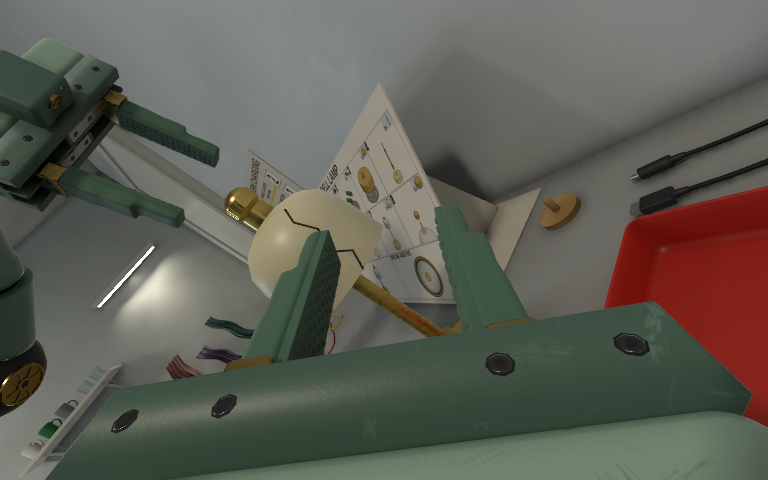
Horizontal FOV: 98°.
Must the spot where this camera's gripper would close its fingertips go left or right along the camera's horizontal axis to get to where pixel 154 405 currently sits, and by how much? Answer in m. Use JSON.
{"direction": "left", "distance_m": 0.046}

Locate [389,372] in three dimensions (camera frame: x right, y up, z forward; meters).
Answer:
(0.001, -0.024, 0.060)

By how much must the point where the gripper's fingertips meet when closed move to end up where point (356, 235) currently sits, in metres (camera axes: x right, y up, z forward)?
(-0.021, 0.002, 0.098)

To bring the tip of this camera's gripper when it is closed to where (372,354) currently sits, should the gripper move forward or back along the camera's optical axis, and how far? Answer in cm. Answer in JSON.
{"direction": "back", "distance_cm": 8.8}

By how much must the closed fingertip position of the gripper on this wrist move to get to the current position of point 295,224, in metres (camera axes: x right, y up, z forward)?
(-0.063, 0.010, 0.085)

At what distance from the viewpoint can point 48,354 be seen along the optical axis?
7.829 ft

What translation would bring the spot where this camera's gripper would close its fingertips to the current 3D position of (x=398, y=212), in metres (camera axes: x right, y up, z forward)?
(0.021, 0.040, 0.352)

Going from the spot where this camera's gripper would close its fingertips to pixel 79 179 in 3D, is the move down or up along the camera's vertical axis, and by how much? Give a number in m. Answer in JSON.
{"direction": "up", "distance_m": 0.040}

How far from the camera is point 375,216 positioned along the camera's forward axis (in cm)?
58.2

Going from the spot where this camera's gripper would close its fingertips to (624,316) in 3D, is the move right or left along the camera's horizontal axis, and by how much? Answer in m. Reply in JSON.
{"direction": "right", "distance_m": 0.041}

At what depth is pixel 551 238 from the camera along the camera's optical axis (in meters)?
0.393

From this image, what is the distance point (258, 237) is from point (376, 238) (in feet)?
0.287

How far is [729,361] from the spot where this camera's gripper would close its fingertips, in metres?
0.208

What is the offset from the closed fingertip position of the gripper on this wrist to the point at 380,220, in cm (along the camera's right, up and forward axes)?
(-0.7, 3.2, 41.9)

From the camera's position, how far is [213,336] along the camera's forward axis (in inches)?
109.96

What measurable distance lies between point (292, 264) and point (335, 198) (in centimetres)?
6.5

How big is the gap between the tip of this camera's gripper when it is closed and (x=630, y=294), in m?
0.203

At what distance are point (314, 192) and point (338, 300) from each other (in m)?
0.086

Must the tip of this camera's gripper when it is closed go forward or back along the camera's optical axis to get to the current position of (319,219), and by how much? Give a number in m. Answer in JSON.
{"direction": "forward", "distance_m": 0.090}

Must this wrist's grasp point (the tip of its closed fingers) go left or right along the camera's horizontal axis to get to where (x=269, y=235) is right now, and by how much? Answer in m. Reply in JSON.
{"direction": "left", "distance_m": 0.082}
